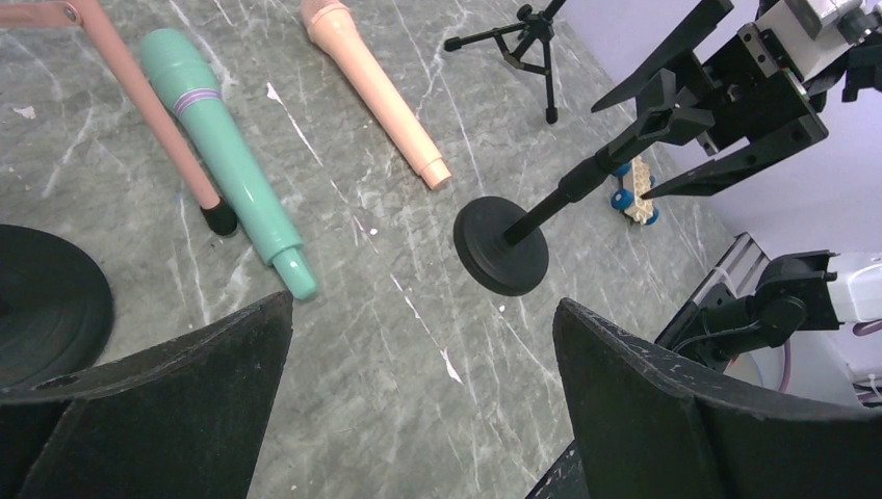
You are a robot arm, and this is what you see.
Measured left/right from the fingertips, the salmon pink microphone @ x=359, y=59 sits 3.1 inches to the left.
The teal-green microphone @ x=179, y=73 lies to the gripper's left.
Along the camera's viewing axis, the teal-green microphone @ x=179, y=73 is 13.1 inches out.
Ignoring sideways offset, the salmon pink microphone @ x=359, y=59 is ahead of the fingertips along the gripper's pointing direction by 13.7 inches.
